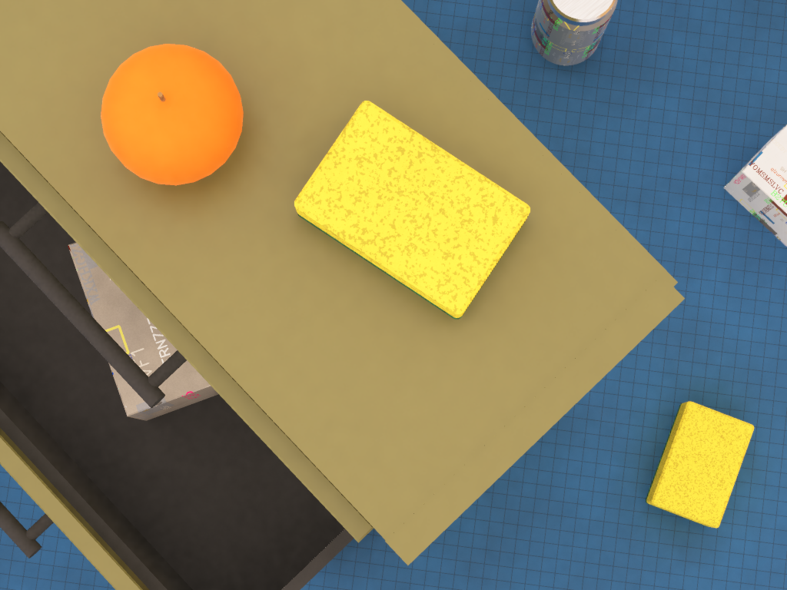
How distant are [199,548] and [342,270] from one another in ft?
1.00

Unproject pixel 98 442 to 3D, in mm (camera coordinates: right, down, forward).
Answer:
(-199, 99, 1064)

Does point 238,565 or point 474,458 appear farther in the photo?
point 238,565

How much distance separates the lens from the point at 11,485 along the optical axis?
1.45 m

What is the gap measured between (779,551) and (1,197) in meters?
0.78

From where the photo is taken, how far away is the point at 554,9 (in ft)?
4.45

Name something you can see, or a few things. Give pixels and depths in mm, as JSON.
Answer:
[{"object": "sponge", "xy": [411, 209], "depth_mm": 808}]

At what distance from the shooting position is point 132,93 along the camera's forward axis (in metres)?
0.78

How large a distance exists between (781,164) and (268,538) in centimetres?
61.3

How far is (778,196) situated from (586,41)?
0.22 m

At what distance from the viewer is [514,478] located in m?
1.45

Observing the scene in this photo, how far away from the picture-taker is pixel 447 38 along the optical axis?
4.899ft

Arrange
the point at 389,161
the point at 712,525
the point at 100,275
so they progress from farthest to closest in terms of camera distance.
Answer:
the point at 712,525 > the point at 100,275 > the point at 389,161

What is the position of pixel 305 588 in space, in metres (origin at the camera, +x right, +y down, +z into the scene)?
(-0.080, 0.267, 1.434)

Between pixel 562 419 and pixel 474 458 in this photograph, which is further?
pixel 562 419

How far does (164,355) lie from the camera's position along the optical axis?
99.3cm

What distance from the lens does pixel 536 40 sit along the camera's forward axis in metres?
1.46

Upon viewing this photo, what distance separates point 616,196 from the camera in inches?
58.09
